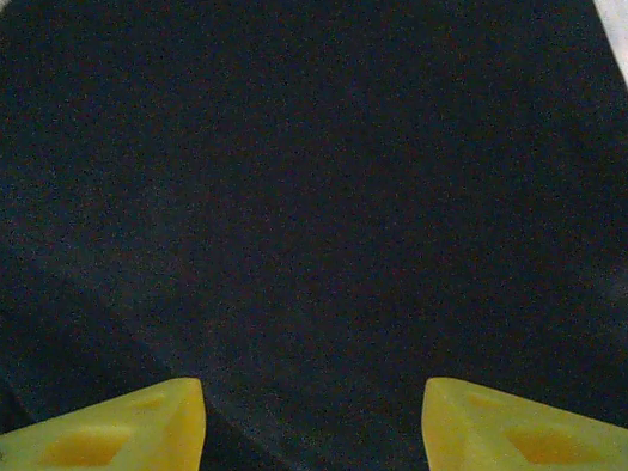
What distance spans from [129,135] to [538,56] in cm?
25.4

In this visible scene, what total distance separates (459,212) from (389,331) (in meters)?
0.071

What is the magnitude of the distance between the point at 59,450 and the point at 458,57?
0.717ft

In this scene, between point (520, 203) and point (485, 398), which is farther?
point (520, 203)

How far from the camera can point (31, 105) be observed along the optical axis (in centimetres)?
36.8

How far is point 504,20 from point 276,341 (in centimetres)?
20.4

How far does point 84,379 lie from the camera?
0.343 m

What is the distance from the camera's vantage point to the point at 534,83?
8.16 inches

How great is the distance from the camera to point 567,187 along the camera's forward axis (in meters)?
0.205

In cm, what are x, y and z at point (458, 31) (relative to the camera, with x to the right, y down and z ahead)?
(6.8, -9.6, 21.9)

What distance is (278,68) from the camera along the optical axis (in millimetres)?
262

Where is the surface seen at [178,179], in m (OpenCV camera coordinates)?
(-0.088, -0.036, 0.302)

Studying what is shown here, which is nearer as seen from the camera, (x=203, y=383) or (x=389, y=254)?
(x=389, y=254)

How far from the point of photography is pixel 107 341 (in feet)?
1.100

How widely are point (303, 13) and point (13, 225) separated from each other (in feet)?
0.977

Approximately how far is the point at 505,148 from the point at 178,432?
190 mm

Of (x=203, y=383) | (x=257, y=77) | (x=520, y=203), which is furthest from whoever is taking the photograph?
(x=203, y=383)

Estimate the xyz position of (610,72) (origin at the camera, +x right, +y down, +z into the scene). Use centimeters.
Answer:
(12.4, -6.8, 19.5)

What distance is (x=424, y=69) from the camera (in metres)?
0.227

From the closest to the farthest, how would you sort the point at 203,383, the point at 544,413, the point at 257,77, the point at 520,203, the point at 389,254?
the point at 544,413
the point at 520,203
the point at 389,254
the point at 257,77
the point at 203,383

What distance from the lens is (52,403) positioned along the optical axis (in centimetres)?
35.1

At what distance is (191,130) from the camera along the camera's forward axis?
0.964 feet

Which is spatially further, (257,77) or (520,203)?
(257,77)
